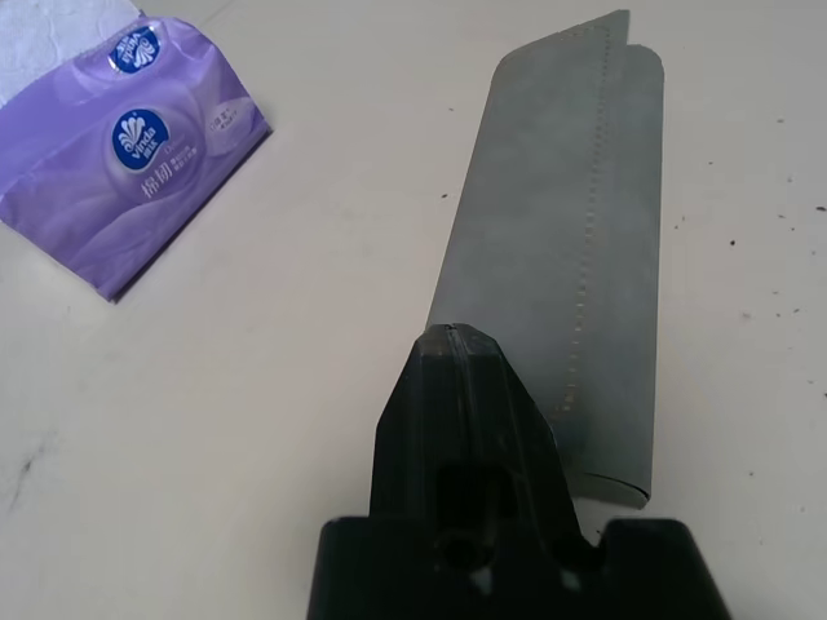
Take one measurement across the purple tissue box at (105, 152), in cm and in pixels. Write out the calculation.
Physical size ≈ 11.2 cm
Edges: (27, 236), (210, 41)
Size in the image = √((210 - 27)² + (236 - 41)²) = 267 px
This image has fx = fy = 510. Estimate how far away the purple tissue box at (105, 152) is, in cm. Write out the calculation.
Distance = focal length × physical size / size in the image = 510 × 11.2 / 267 = 21.4 cm
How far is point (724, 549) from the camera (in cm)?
11.2
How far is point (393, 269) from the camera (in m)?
0.187
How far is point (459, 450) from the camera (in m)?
0.074
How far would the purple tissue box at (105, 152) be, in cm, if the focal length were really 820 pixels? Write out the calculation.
Distance = focal length × physical size / size in the image = 820 × 11.2 / 267 = 34.4 cm
